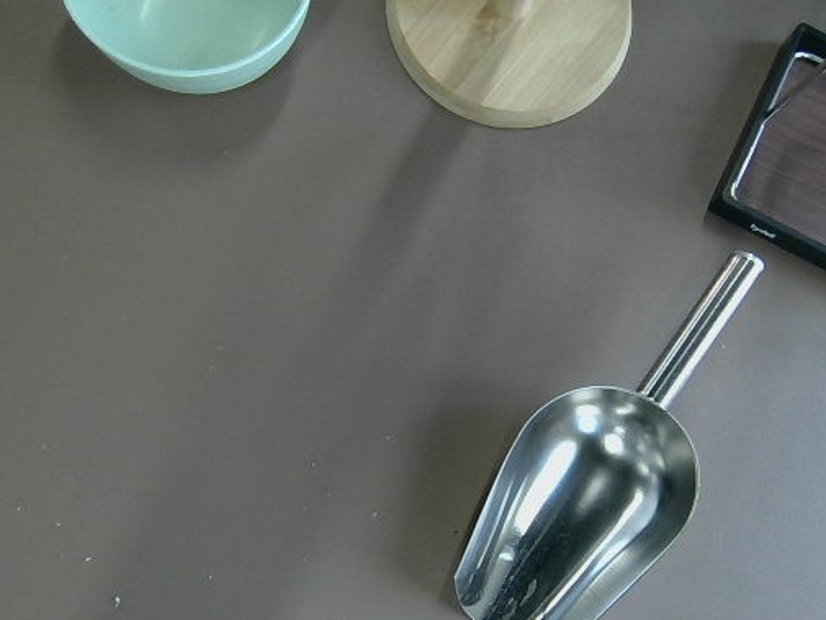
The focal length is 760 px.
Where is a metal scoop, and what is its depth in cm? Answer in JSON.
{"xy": [594, 489], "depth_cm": 40.9}
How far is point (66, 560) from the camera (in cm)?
39.9
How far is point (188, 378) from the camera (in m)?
0.418
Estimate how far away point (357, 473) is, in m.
0.417
